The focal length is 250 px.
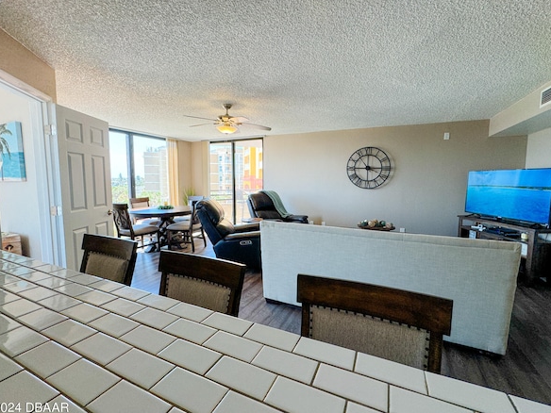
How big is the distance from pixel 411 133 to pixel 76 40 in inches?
197

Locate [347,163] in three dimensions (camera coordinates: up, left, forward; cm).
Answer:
(93, -156, 524)

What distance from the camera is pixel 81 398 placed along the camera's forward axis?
47 cm

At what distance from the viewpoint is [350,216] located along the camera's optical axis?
17.4ft

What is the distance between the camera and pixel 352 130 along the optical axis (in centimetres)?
513

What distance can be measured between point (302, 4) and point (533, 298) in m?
3.72

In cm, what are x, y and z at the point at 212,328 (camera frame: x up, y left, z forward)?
(-34, 17, 71)

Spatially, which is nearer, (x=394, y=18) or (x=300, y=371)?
(x=300, y=371)

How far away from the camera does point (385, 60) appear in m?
2.22

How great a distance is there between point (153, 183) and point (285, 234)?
15.8 ft

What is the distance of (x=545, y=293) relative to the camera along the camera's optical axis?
2772 mm

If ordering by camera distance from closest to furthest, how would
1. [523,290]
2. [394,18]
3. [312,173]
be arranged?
[394,18]
[523,290]
[312,173]

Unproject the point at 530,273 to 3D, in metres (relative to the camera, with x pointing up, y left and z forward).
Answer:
(-0.82, -3.14, 2.94)

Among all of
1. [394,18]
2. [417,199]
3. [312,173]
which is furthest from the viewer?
[312,173]

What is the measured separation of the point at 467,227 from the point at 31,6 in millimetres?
5430

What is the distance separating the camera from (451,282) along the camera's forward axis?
1.74 meters

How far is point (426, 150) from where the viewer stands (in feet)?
15.1

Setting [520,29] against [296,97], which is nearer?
[520,29]

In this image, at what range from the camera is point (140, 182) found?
18.6 ft

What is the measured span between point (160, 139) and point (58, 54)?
4036mm

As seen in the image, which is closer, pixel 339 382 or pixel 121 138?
pixel 339 382

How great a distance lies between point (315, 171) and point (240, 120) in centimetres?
243

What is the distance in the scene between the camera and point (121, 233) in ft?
13.3
